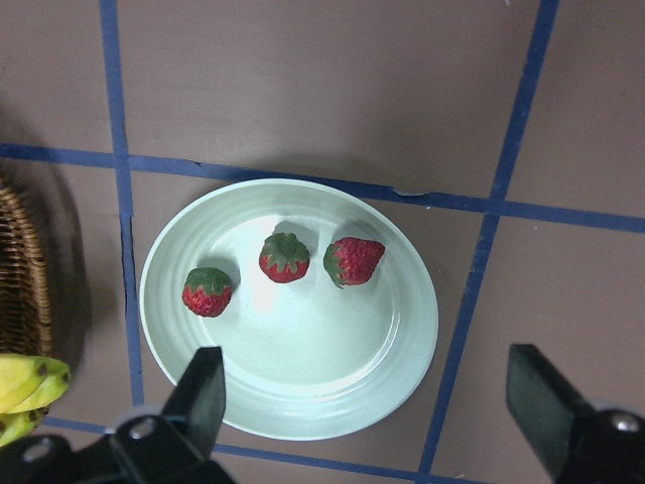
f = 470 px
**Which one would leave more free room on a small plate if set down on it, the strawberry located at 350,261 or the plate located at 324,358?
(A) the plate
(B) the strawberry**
B

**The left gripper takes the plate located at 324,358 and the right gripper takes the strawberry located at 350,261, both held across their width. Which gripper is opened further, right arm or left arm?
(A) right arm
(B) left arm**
B

